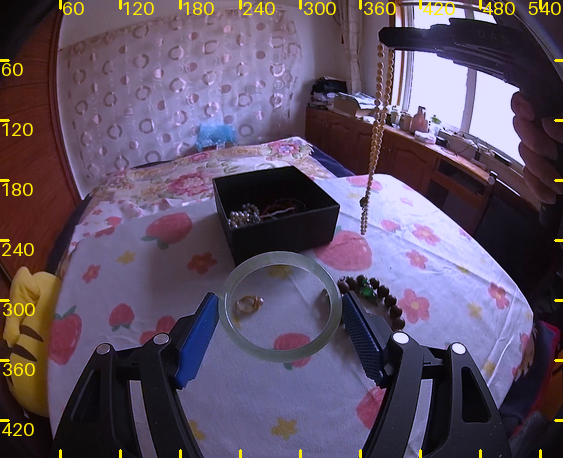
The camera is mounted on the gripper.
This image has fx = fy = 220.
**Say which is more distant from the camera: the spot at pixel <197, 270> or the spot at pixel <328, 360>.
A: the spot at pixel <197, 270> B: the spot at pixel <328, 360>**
A

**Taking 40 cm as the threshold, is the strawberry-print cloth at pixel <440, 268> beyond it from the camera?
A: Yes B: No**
B

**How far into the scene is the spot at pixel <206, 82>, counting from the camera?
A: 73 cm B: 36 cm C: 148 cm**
C

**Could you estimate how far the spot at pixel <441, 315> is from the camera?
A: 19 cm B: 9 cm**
A

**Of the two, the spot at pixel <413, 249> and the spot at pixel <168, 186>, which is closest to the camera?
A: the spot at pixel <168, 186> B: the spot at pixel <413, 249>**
B

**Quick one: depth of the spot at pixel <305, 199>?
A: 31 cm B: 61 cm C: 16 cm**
A

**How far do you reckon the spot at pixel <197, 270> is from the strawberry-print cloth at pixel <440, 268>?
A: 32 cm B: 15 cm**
A

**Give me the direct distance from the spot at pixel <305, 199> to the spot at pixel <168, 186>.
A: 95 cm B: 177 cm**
A

